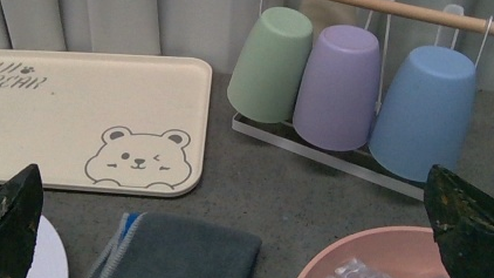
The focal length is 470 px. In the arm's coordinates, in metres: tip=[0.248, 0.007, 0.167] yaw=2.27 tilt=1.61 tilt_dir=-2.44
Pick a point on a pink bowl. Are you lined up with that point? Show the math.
Pink bowl: pixel (326, 255)
Where the gripper would land if lowered vertically: below the image
Offset right in the image ≈ 0.075 m
Offset up in the image ≈ 0.129 m
Image right, in the arm's axes = (cos(yaw), sin(yaw)) = (cos(2.27), sin(2.27)) = (-0.644, 0.765)
Image up, in the arm's axes = (-sin(yaw), cos(yaw)) = (-0.765, -0.644)
Move = offset right × image right + offset up × image up = 0.075 × (-0.644, 0.765) + 0.129 × (-0.765, -0.644) = (-0.147, -0.026) m
New position = tip + move = (0.248, 0.007) + (-0.147, -0.026) = (0.101, -0.019) m
Distance to move = √((-0.147)² + (-0.026)²) = 0.149 m
Lined up (within 0.02 m)? 0.149 ≥ 0.02, so no
